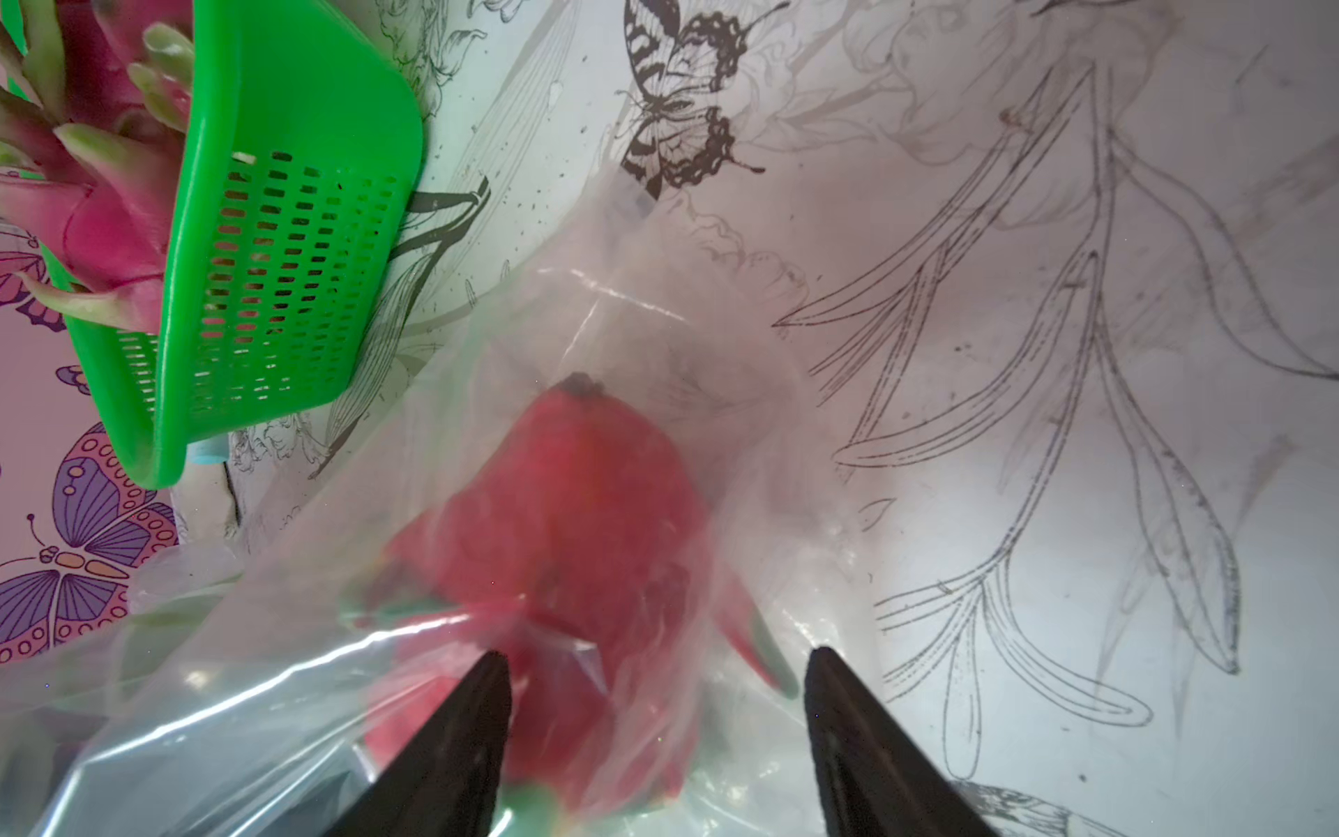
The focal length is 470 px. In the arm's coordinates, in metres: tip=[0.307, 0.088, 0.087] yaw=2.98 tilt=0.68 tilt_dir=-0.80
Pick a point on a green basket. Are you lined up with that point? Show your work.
Green basket: pixel (304, 141)
Spot straight below the gripper: (784, 554)
Gap right in the image ≈ -0.177 m
Gap up in the image ≈ 0.143 m
Image right, in the arm's axes = (cos(yaw), sin(yaw)) = (cos(2.98), sin(2.98)) = (-0.987, 0.161)
Image up, in the arm's axes = (-sin(yaw), cos(yaw)) = (-0.161, -0.987)
Move = gap right * image right + gap up * image up = -0.177 * (-0.987, 0.161) + 0.143 * (-0.161, -0.987) = (0.152, -0.170) m
Target = tip + move = (0.307, 0.088) + (0.152, -0.170) = (0.459, -0.082) m
Distance to move = sqrt(0.152^2 + (-0.170)^2) = 0.228 m
Lined up (within 0.02 m)? 0.228 >= 0.02, so no
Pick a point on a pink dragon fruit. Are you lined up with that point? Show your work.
Pink dragon fruit: pixel (104, 74)
Spot straight below the gripper: (784, 554)
Gap right in the image ≈ -0.357 m
Gap up in the image ≈ 0.208 m
Image right, in the arm's axes = (cos(yaw), sin(yaw)) = (cos(2.98), sin(2.98)) = (-0.987, 0.161)
Image up, in the arm's axes = (-sin(yaw), cos(yaw)) = (-0.161, -0.987)
Move = gap right * image right + gap up * image up = -0.357 * (-0.987, 0.161) + 0.208 * (-0.161, -0.987) = (0.319, -0.263) m
Target = tip + move = (0.307, 0.088) + (0.319, -0.263) = (0.626, -0.175) m
Distance to move = sqrt(0.319^2 + (-0.263)^2) = 0.413 m
Lined up (within 0.02 m)? 0.413 >= 0.02, so no
